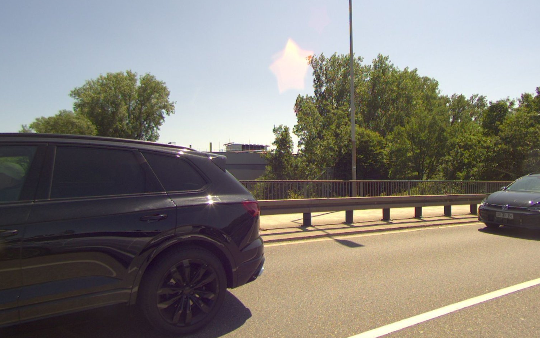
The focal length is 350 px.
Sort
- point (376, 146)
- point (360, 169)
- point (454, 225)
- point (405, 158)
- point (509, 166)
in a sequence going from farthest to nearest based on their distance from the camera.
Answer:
point (376, 146) → point (360, 169) → point (405, 158) → point (509, 166) → point (454, 225)

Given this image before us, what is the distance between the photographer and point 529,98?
30.6 meters

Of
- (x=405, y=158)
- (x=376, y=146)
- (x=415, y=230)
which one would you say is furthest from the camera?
(x=376, y=146)

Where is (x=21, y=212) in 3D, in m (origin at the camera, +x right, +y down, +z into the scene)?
(-1.78, 0.30, 2.59)

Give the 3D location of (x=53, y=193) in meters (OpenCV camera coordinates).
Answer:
(-1.83, 0.19, 3.03)

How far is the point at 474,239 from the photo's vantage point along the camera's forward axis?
7380mm

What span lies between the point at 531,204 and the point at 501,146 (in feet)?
72.1

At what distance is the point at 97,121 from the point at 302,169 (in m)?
57.4

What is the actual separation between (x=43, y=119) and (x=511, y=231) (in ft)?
289

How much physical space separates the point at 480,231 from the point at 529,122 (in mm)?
27601

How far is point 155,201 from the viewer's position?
3.16 metres

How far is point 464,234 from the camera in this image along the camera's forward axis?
7992 mm

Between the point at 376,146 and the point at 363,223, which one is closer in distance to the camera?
the point at 363,223

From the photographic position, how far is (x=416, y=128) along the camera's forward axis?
4626 centimetres

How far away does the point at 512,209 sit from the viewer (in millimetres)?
8582

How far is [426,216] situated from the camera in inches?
393

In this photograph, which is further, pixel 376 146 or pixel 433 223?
pixel 376 146

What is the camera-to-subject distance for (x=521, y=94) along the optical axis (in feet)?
102

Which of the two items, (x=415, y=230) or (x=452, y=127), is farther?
(x=452, y=127)

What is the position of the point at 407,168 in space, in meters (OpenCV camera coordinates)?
(17.53, -0.13, 44.82)

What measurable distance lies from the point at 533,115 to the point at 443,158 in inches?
563

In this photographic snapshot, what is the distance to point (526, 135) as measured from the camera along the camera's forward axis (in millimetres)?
26547

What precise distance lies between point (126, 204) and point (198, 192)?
62 centimetres
